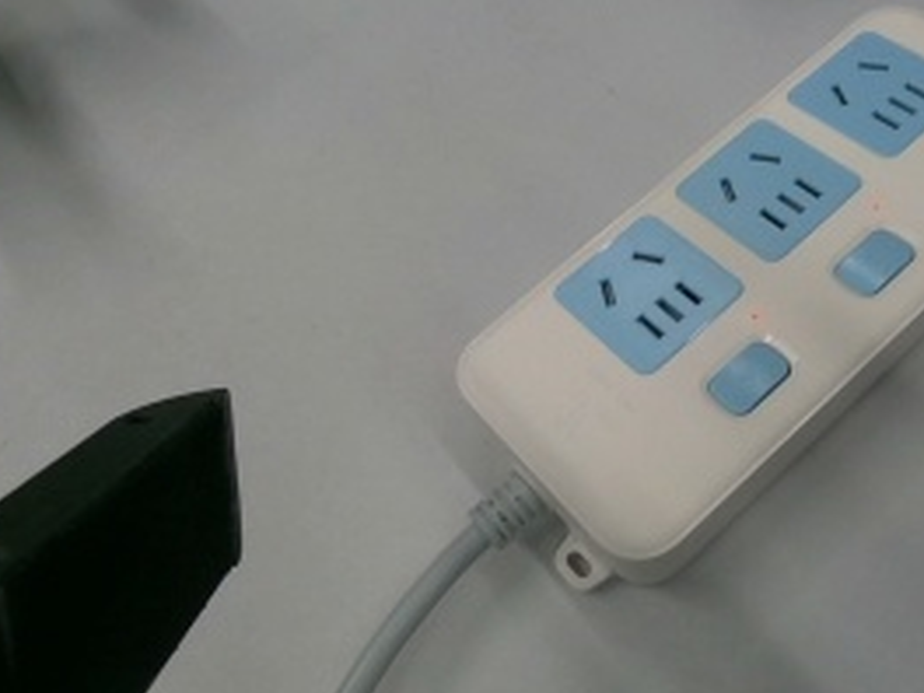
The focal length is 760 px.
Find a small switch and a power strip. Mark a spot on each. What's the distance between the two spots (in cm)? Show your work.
Small switch: pixel (754, 369), depth ≈ 17.1 cm
Power strip: pixel (663, 372), depth ≈ 17.5 cm
Gap in the image plane ≈ 2.0 cm
Depth gap = 17.5 - 17.1 = 0.4 cm
Total distance = √(gap in the image plane² + depth gap²) = √(2.0² + 0.4²) = 2.0 cm
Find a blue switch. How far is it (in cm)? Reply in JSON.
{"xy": [880, 260], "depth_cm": 17.7}
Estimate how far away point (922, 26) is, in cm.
20.5
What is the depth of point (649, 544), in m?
0.158
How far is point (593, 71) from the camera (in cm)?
26.3
